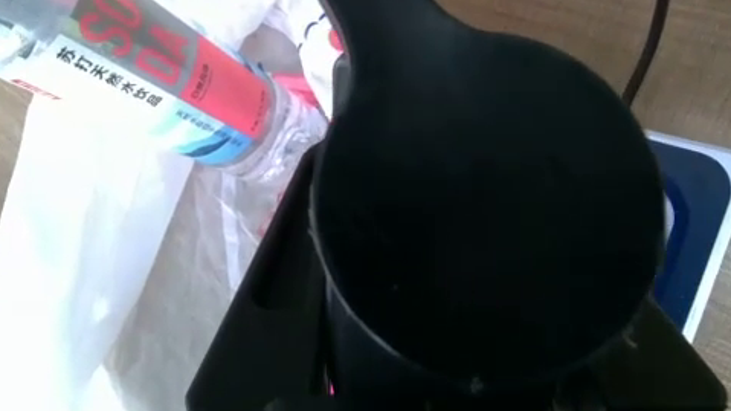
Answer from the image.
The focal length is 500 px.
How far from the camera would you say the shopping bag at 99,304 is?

0.305 meters

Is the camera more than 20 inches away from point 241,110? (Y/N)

N

